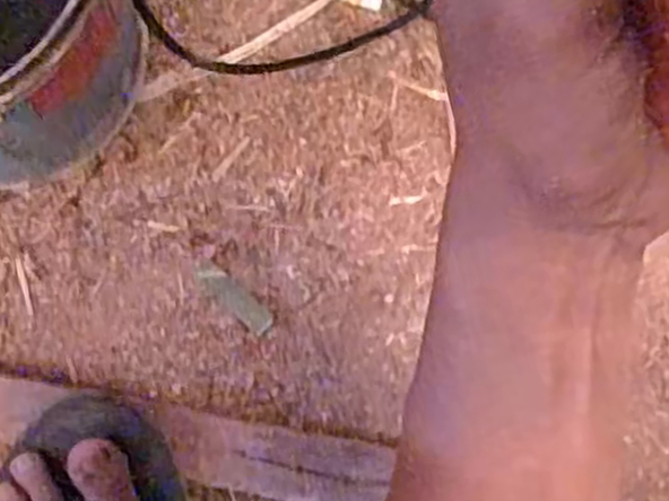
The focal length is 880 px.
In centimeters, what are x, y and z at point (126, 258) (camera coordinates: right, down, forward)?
(-13.5, 0.5, 55.8)

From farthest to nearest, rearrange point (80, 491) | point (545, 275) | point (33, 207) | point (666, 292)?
1. point (666, 292)
2. point (33, 207)
3. point (80, 491)
4. point (545, 275)

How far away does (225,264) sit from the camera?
56.5 cm

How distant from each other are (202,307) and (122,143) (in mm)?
119

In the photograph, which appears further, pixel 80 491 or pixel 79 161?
pixel 79 161

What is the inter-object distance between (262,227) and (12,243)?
159 millimetres

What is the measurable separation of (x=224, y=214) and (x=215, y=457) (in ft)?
0.50

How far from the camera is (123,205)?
21.76 inches

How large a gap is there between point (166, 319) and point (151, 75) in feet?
0.53

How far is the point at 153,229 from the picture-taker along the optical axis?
0.56 metres

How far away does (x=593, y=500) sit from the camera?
239 millimetres

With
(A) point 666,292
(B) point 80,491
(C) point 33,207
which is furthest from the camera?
(A) point 666,292

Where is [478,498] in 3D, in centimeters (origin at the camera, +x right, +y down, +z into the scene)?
(3.6, 6.4, 23.0)

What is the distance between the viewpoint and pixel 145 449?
51.4cm

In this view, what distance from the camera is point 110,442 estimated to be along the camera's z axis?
1.616 ft

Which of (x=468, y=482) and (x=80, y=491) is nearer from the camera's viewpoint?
(x=468, y=482)

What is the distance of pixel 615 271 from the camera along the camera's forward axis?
0.23m

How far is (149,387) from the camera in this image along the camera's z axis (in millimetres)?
551

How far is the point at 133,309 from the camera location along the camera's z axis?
1.835ft

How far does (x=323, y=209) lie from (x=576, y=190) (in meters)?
0.37

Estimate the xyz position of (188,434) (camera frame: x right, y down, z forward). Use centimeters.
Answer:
(-8.8, 11.0, 52.4)

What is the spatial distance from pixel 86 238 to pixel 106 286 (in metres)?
0.03

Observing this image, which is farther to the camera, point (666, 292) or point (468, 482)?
point (666, 292)
